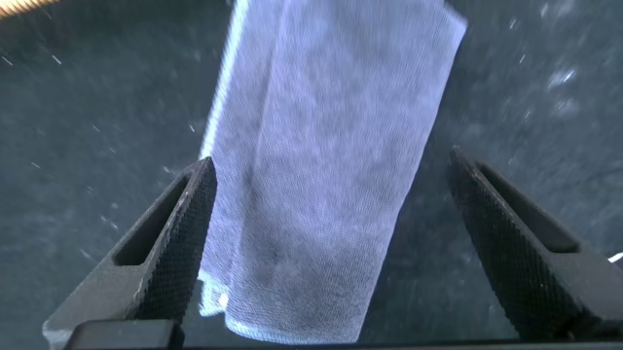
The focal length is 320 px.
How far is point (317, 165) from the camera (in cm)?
14.7
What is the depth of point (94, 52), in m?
0.152
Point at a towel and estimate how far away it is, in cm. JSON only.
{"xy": [335, 116], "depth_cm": 14.3}
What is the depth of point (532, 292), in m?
0.076
